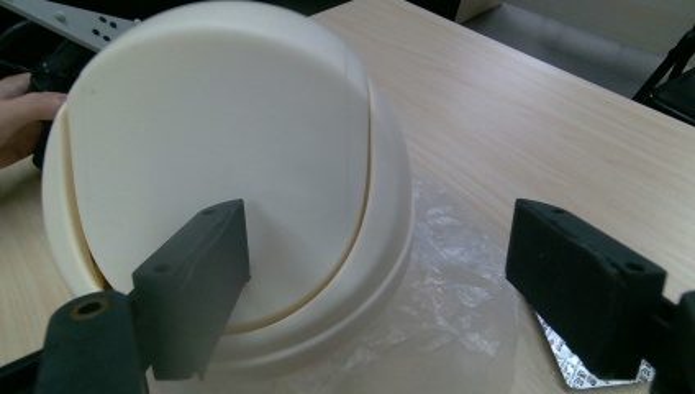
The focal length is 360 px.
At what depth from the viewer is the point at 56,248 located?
0.108m

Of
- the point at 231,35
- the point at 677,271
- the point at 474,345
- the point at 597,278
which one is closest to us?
the point at 597,278

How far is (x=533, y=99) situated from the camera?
405 millimetres

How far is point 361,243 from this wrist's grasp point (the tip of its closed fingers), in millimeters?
10

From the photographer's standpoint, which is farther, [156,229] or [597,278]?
[156,229]

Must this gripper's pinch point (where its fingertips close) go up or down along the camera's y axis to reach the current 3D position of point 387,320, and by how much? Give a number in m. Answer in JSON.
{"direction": "down", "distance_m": 0.073}

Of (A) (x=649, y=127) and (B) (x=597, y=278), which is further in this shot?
(A) (x=649, y=127)

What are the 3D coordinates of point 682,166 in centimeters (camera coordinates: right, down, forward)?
(31.7, -2.8, 33.5)

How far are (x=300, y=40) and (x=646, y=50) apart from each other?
2298 mm

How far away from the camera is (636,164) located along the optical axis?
33.7cm

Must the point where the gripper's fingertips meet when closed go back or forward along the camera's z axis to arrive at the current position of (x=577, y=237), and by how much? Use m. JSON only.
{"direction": "back", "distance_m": 0.035}

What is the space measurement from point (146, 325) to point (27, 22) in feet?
1.028

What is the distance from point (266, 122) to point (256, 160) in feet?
0.039

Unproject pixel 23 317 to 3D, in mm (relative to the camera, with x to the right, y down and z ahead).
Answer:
(-233, 87, 255)

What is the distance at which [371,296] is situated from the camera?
4.50 inches

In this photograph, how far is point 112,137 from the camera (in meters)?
0.108

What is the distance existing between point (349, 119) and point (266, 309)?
0.204 ft

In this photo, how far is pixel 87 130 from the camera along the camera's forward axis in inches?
4.25

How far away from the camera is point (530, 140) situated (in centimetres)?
36.2

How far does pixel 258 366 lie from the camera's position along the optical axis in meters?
0.104

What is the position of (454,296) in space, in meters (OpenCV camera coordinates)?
(0.073, 0.067, 0.240)

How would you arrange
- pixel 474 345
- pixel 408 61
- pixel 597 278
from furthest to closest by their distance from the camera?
pixel 408 61 → pixel 474 345 → pixel 597 278

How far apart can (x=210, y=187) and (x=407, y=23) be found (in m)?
0.505

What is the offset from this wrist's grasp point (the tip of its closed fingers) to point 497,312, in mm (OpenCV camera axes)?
(92, 71, 125)

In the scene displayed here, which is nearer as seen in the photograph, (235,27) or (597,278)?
(597,278)

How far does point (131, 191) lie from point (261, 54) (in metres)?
0.058

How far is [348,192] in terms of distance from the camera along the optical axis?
0.111 m
